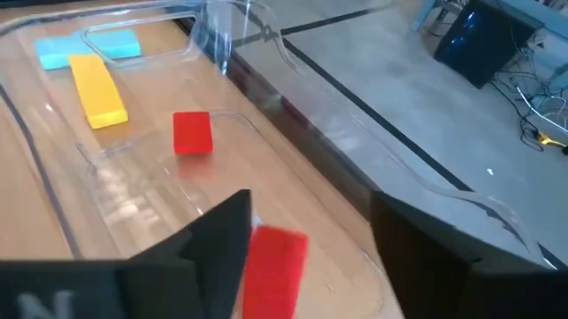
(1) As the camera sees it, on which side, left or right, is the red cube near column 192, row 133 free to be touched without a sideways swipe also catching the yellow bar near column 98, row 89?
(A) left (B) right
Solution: (B) right
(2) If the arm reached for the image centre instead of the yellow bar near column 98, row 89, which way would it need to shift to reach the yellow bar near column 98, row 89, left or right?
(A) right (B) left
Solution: (B) left
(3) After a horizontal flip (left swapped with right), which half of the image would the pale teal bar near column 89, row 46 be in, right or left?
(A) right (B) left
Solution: (A) right
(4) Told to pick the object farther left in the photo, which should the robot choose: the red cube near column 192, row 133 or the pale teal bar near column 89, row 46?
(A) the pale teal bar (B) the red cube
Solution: (A) the pale teal bar
